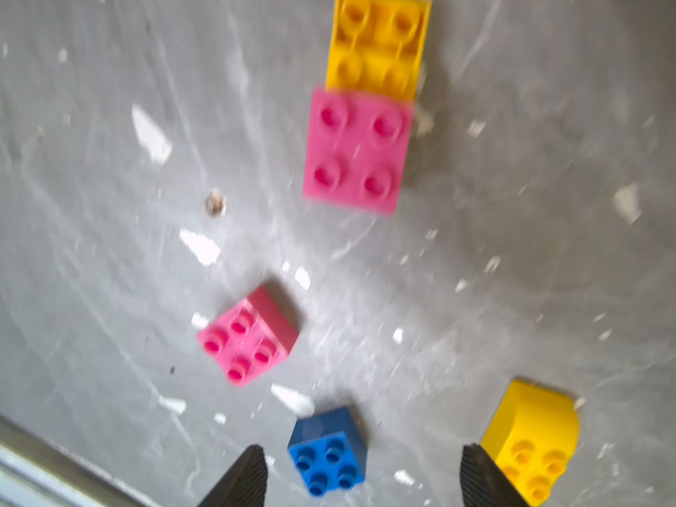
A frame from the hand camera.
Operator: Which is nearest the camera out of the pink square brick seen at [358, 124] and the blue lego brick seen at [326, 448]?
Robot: The pink square brick is the nearer one.
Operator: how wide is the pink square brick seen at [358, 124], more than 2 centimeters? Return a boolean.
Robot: true
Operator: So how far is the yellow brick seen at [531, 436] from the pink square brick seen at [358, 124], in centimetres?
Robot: It comes to 15.0 centimeters.
